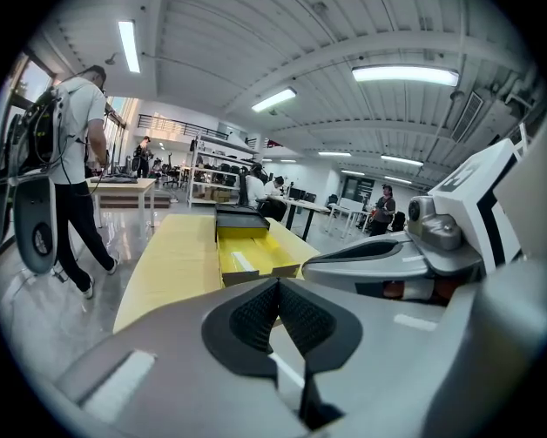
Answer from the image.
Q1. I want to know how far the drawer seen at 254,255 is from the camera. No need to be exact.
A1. 47cm

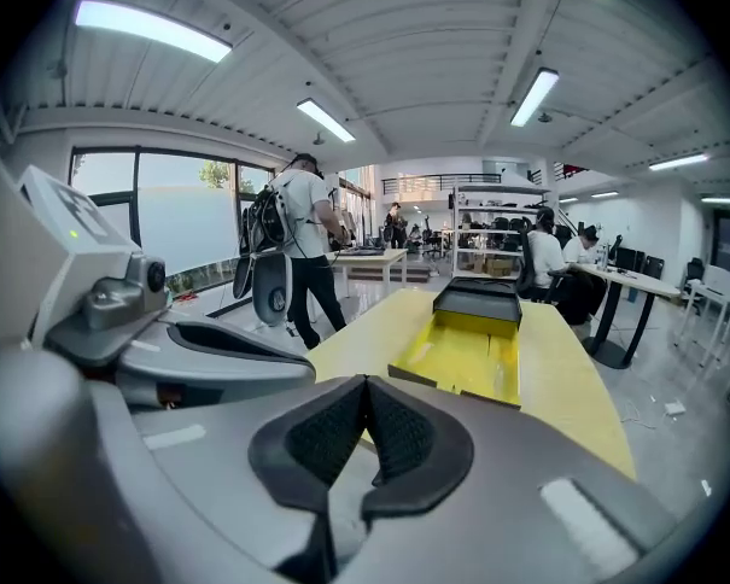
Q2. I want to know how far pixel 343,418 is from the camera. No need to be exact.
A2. 8cm

